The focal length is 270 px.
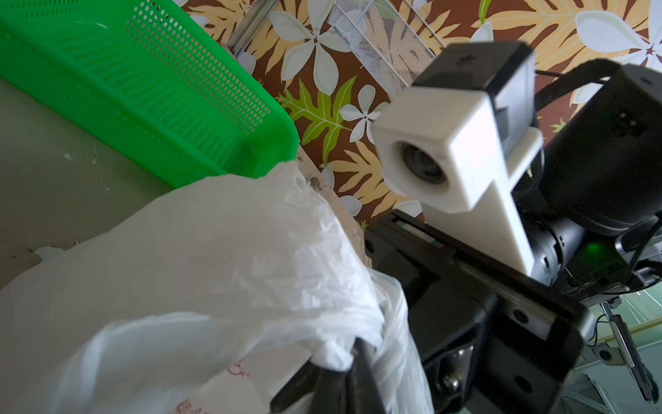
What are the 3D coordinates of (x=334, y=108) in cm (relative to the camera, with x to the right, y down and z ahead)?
(1.1, -26.0, 75.3)

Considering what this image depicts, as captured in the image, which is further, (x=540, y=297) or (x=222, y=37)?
(x=222, y=37)

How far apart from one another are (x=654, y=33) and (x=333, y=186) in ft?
2.482

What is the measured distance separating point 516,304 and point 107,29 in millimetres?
613

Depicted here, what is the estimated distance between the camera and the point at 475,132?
0.237 ft

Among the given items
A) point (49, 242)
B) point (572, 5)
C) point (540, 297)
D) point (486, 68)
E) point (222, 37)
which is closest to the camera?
point (486, 68)

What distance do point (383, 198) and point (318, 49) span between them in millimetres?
423

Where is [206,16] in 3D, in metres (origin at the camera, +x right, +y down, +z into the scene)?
(-0.295, -0.429, 0.655)

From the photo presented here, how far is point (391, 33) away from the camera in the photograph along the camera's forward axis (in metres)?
0.642

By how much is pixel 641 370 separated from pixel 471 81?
2.858ft

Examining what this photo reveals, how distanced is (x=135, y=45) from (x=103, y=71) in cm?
9.4

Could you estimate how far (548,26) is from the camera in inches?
20.77

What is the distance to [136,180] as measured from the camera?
357 mm

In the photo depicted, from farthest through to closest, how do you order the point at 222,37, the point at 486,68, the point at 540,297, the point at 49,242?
1. the point at 222,37
2. the point at 49,242
3. the point at 540,297
4. the point at 486,68

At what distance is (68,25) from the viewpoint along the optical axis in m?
0.394

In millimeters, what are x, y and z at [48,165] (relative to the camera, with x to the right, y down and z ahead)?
(-289, -41, 298)

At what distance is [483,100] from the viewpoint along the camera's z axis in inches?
2.77

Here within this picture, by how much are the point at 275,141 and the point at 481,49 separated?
1.581 feet

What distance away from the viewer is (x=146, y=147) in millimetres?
334

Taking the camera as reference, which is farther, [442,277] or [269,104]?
[269,104]

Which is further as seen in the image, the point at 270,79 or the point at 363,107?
the point at 270,79

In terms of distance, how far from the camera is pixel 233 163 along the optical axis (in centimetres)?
49.8

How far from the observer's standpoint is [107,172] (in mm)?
338
